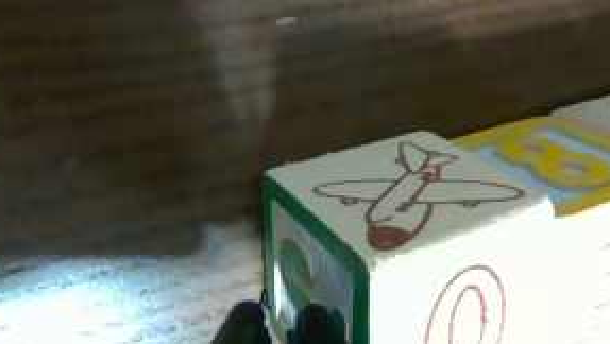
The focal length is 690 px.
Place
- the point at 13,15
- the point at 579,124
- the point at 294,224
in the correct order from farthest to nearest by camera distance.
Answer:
the point at 579,124 → the point at 294,224 → the point at 13,15

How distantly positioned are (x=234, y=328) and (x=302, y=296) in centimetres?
1.9

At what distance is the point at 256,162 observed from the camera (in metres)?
0.11

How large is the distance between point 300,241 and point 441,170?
0.02 m

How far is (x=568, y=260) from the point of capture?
10.1cm

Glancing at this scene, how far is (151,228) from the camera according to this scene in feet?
0.33

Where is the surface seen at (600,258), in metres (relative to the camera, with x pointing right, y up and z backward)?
(0.043, -0.012, -0.104)

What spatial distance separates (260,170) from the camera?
0.11 meters

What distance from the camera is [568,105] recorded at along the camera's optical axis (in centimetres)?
14.0

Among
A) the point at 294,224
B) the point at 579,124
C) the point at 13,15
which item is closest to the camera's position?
the point at 13,15

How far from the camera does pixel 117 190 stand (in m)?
0.10

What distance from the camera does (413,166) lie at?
106 millimetres

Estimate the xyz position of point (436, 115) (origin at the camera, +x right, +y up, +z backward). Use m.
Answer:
(0.023, 0.010, -0.122)

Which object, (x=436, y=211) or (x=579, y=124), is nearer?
(x=436, y=211)

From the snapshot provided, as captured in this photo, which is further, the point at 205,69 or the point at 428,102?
the point at 428,102

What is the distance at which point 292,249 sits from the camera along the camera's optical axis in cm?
10.3

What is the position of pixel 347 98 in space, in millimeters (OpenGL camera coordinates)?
(7, 12, -110)

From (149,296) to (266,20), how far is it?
45mm

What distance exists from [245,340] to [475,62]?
6.5cm

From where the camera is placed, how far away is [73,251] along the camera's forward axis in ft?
0.32

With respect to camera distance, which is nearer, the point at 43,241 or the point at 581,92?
the point at 43,241

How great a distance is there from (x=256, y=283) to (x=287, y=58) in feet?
0.13
